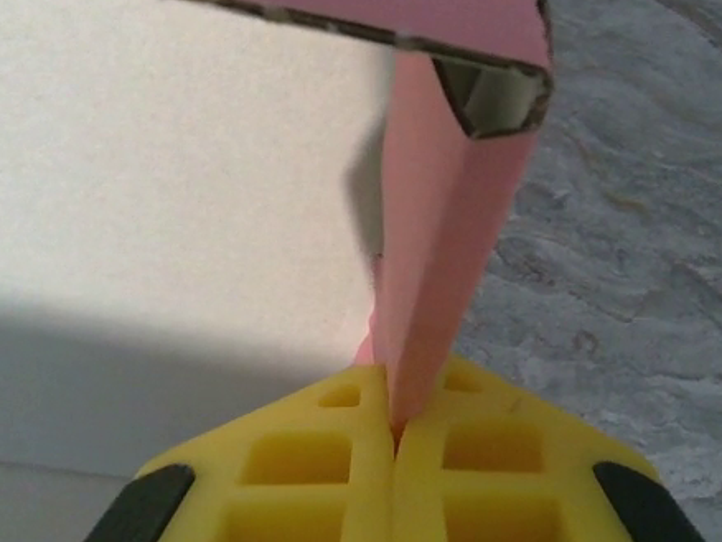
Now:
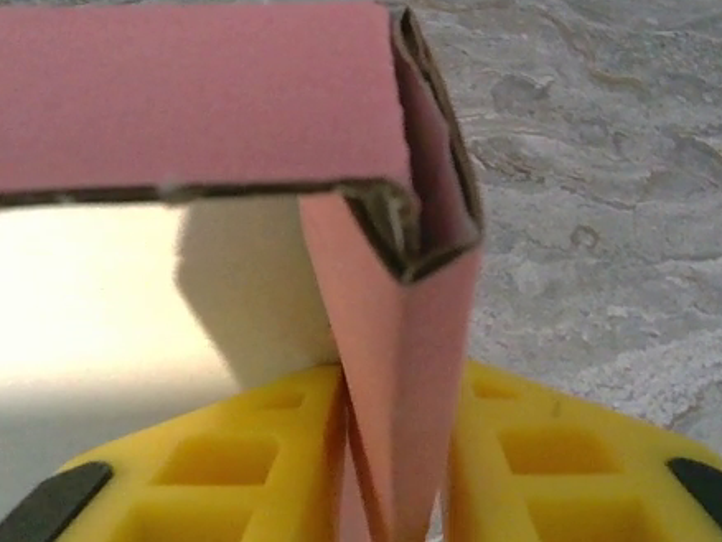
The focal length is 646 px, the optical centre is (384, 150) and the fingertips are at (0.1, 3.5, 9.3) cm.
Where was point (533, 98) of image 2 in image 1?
[550, 206]
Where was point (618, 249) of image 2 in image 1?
[615, 358]
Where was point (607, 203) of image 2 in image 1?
[607, 313]
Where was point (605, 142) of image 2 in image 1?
[610, 257]
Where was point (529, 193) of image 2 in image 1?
[541, 293]
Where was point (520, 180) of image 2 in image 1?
[533, 280]
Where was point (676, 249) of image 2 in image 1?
[665, 366]
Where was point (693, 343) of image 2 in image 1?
[675, 457]
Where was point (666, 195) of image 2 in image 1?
[660, 314]
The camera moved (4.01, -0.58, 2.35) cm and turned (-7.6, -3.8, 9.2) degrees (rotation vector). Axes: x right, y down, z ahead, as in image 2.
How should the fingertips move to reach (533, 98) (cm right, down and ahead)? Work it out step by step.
Same point in image 1: (550, 206)
Lens distortion: small
Without the rotation = (550, 206) rotated by (7.6, 3.8, -9.2) degrees = (596, 89)
Disparity in x = 596 - 533 = 63 px
Pixels from centre = 596 - 384 = 212 px
Depth = (focal length · move right - pixels from centre · move ahead) / disparity = (646 · 4.01 - 212 · 2.35) / 63 = (2590.46 - 498.2) / 63 = 2092.26 / 63 = 33.2 cm
Right of the camera = (x - centre x) · depth / focal length = (533 - 384) · 33.2 / 646 = 7.7 cm
Down from the camera = (y - centre y) · depth / focal length = (98 - 150) · 33.2 / 646 = -2.7 cm
From the fingertips = (right, down, depth) - fingertips = (7.7, -2.7, 33.2) - (0.1, 3.5, 9.3) = (7.6, -6.2, 23.9) cm
Between the fingers? no
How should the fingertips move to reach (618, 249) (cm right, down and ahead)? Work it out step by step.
Same point in image 1: (615, 358)
Lens distortion: small
Without the rotation = (615, 358) rotated by (7.6, 3.8, -9.2) degrees = (681, 229)
Disparity in x = 681 - 618 = 63 px
Pixels from centre = 681 - 384 = 297 px
Depth = (focal length · move right - pixels from centre · move ahead) / disparity = (646 · 4.01 - 297 · 2.35) / 63 = (2590.46 - 697.95) / 63 = 1892.51 / 63 = 30.0 cm
Right of the camera = (x - centre x) · depth / focal length = (618 - 384) · 30.0 / 646 = 10.9 cm
Down from the camera = (y - centre y) · depth / focal length = (249 - 150) · 30.0 / 646 = 4.6 cm
From the fingertips = (right, down, depth) - fingertips = (10.9, 4.6, 30.0) - (0.1, 3.5, 9.3) = (10.8, 1.1, 20.7) cm
Between the fingers? no
